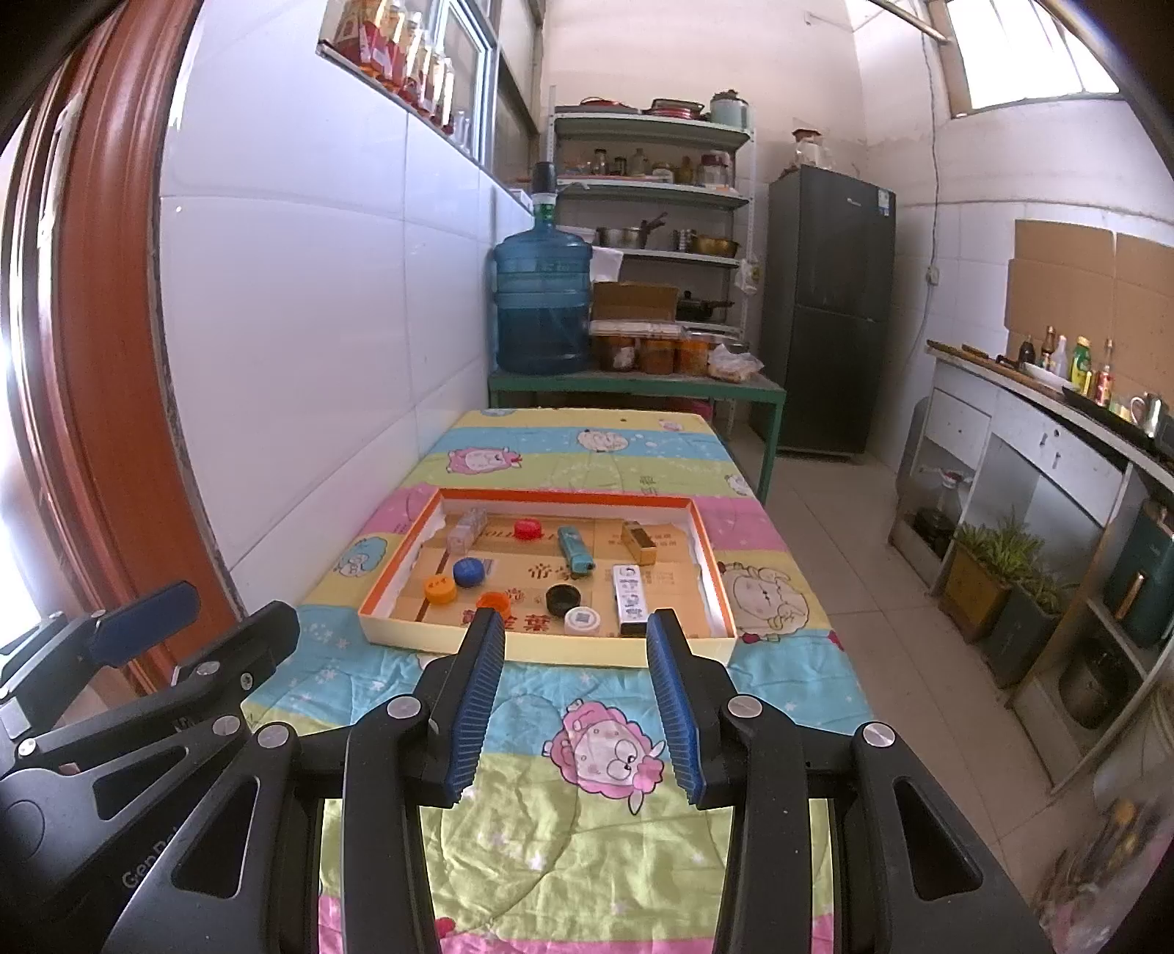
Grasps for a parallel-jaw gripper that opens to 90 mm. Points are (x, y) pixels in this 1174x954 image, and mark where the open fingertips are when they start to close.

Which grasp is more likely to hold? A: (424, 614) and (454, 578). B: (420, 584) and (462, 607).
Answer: B

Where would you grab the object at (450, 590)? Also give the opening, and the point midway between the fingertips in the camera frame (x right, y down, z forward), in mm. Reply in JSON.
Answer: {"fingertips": [[418, 585], [464, 604]], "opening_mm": 55, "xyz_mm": [-128, 86, 401]}

